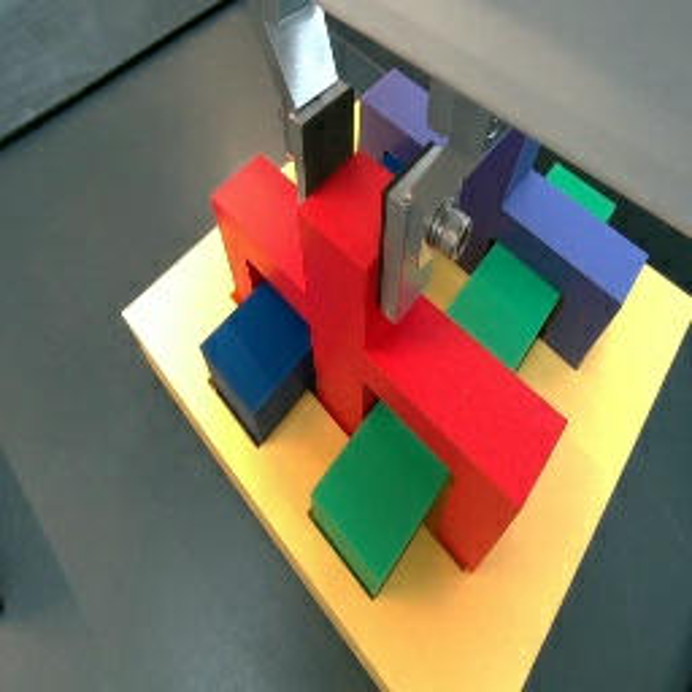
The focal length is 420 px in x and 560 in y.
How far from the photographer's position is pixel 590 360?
22.3 centimetres

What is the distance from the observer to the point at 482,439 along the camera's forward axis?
0.141 m

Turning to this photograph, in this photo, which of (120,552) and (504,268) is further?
(120,552)

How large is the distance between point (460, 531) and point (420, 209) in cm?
10.6

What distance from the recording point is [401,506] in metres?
0.164

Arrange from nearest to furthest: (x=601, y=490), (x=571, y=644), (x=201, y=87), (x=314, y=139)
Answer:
1. (x=314, y=139)
2. (x=601, y=490)
3. (x=571, y=644)
4. (x=201, y=87)

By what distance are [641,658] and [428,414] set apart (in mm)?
179

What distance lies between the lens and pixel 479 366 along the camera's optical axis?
0.153 m

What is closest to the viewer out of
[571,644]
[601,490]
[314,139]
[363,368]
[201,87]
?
[314,139]

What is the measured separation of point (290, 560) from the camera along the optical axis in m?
0.208

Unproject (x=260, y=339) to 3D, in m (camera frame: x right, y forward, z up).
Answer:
(-0.035, 0.191, 0.002)

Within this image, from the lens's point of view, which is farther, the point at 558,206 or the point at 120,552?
the point at 120,552

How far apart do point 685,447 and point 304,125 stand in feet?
0.926

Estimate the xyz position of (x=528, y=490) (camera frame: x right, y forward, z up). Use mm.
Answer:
(61, 133, -35)

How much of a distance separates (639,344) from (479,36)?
21.6cm

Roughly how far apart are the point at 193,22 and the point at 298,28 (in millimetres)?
382

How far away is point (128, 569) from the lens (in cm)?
22.9

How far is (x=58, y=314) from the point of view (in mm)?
291

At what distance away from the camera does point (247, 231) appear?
186mm

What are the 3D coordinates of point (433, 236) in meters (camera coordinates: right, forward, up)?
(0.027, 0.118, 0.023)

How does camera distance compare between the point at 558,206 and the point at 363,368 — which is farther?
the point at 558,206

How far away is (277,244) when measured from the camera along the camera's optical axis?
0.181 m

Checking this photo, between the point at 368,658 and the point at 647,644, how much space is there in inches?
6.31
